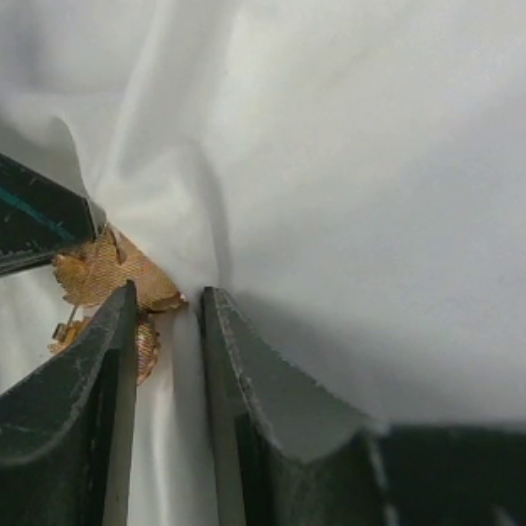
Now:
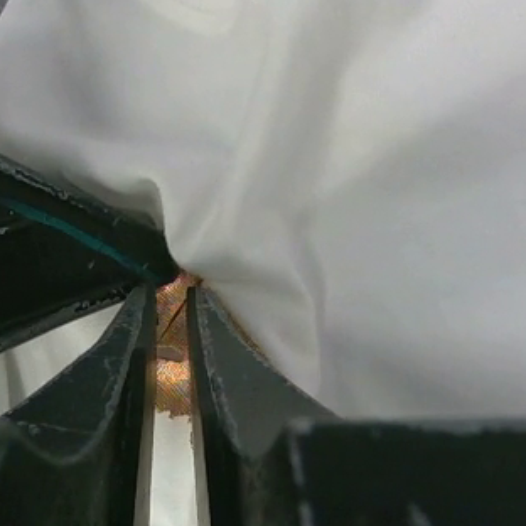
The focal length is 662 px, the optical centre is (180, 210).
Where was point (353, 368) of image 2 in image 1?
[255, 274]
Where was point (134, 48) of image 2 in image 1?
[74, 15]
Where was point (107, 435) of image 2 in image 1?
on the gripper
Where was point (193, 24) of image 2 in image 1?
out of view
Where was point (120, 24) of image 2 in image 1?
out of view
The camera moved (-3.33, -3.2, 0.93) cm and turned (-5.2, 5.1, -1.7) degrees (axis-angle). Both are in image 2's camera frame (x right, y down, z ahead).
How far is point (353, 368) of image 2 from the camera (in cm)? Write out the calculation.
Match in image 1: (255, 274)
Lens distortion: small
With the camera's turn undone = (255, 274) rotated by (5.2, -5.1, 1.7) degrees = (194, 215)
Shift in x = 194 − 353 = -159 px
Pixels from centre = 194 − 180 = 14 px
Depth = (focal length × move right − pixels from centre × move ahead) / shift = (662 × (-3.33) − 14 × 0.93) / (-159) = (-2204.46 − 13.02) / (-159) = -2217.48 / (-159) = 13.9 cm
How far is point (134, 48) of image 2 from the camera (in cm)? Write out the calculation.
Match in image 1: (74, 15)
Lens distortion: small
With the camera's turn undone = (74, 15) rotated by (5.2, -5.1, 1.7) degrees = (15, -61)
Shift in x = 15 − 134 = -119 px
Pixels from centre = 15 − 180 = -165 px
Depth = (focal length × move right − pixels from centre × move ahead) / shift = (662 × (-3.33) − (-165) × 0.93) / (-119) = (-2204.46 − (-153.45)) / (-119) = -2051.01 / (-119) = 17.2 cm
